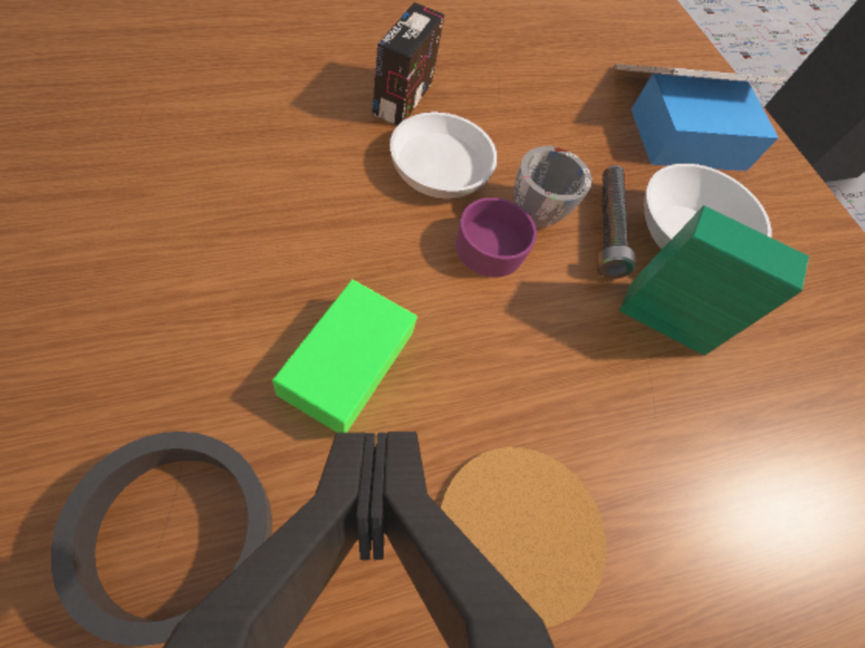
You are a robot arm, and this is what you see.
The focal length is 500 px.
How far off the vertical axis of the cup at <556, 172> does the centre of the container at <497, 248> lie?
Approximately 56 millimetres
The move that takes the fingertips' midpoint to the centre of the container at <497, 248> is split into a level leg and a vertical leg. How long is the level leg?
Approximately 207 millimetres
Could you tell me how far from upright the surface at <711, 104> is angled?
Approximately 90°
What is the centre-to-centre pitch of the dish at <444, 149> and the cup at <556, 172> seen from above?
Approximately 81 millimetres
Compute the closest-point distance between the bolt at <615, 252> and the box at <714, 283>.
Approximately 4 millimetres
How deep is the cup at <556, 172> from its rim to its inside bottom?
Approximately 34 millimetres
